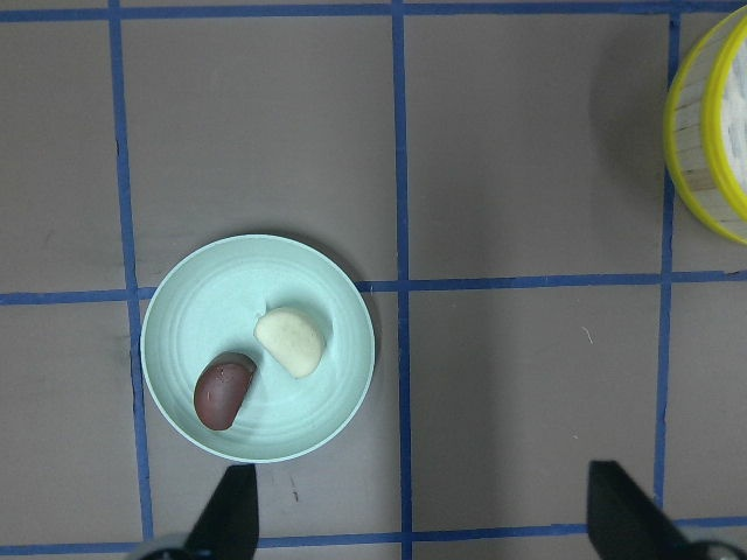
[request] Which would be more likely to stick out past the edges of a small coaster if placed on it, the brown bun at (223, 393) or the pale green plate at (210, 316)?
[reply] the pale green plate
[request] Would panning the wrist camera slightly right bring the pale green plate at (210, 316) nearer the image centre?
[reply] no
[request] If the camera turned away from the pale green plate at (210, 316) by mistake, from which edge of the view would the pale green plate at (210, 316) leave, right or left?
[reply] left
